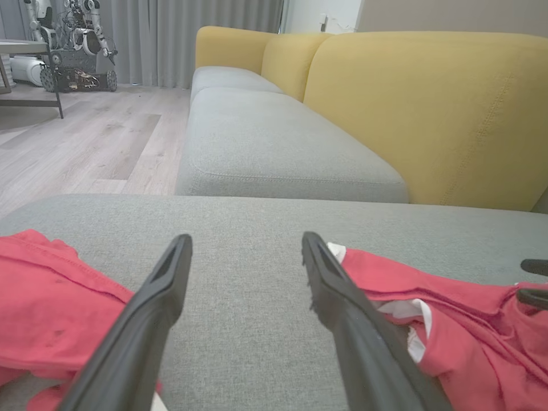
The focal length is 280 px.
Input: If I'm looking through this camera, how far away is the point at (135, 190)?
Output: 1.117 m
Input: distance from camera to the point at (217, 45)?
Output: 2.570 m
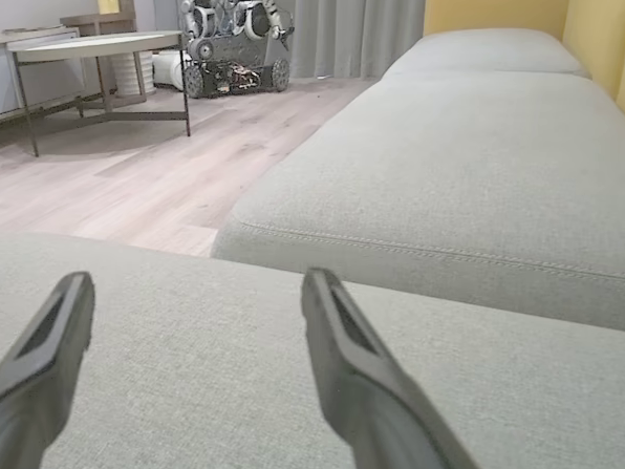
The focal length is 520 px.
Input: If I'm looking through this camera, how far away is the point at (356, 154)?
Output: 0.807 m
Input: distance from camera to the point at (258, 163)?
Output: 2.013 m
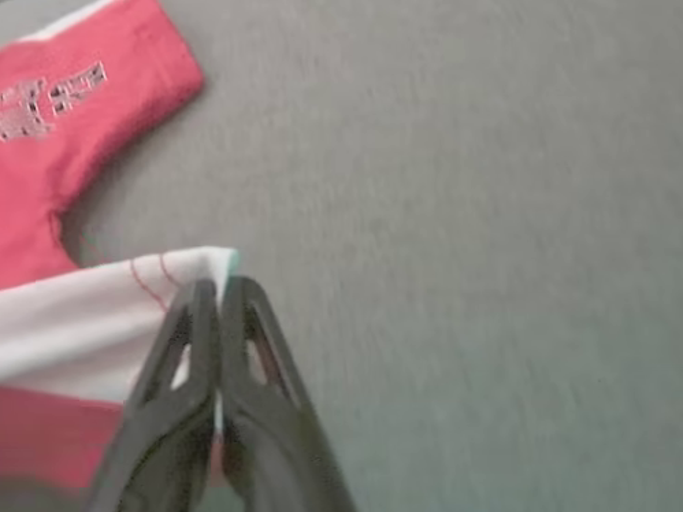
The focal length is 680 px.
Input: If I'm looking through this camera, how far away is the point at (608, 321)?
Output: 0.206 m
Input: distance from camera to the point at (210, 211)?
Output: 0.255 m
